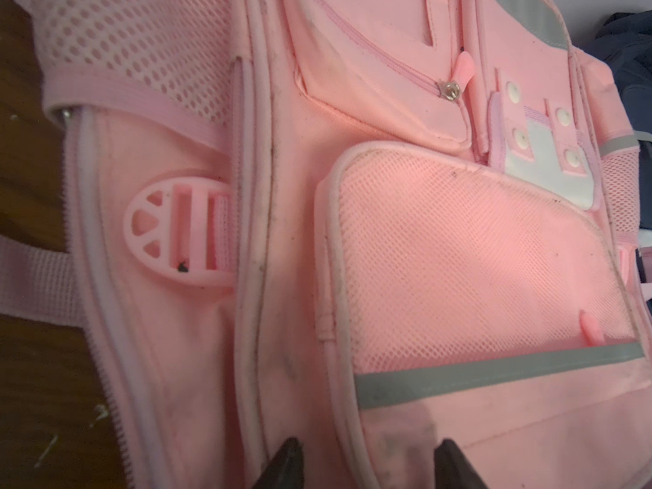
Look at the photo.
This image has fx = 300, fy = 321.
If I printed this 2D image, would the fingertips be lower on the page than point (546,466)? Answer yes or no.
No
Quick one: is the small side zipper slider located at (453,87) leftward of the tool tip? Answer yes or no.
No
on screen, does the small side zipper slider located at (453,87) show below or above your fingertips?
Above
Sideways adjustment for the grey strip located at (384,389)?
6 mm right
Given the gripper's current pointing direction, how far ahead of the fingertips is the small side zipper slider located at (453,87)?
112 mm
